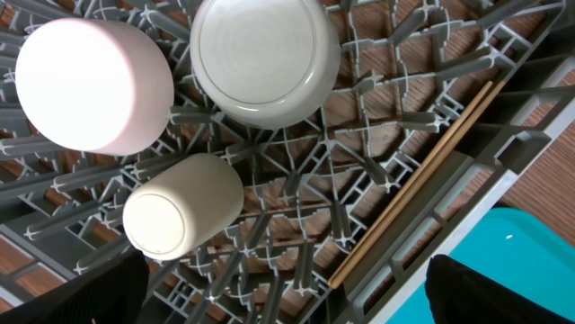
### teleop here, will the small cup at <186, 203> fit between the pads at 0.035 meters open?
No

